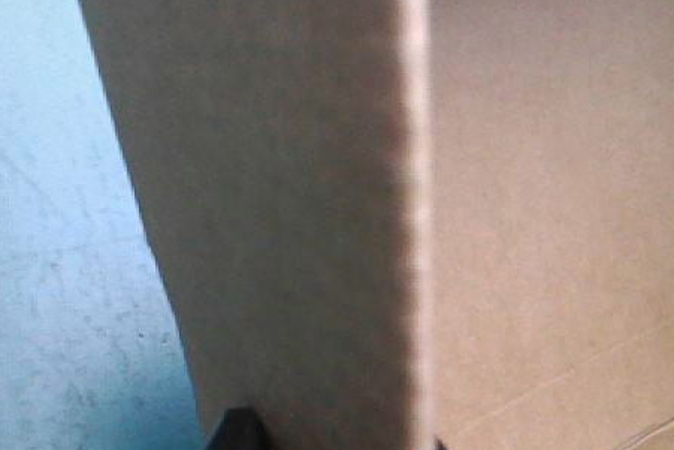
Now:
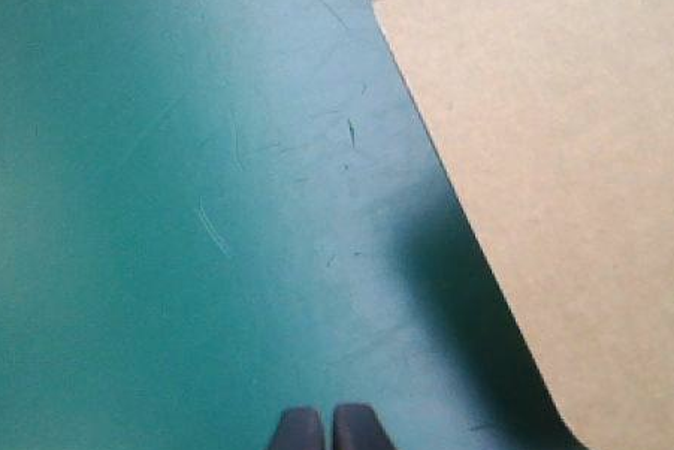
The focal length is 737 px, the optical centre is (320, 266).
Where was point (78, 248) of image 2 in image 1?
out of view
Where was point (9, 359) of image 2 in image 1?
out of view
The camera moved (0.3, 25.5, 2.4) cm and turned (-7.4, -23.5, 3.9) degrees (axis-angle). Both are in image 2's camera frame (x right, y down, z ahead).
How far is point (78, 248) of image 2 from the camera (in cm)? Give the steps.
Match in image 1: out of view, so can't triangulate
Estimated depth ≈ 22.8 cm
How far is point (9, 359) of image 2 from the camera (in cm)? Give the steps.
Match in image 1: out of view, so can't triangulate
Estimated depth ≈ 22.0 cm
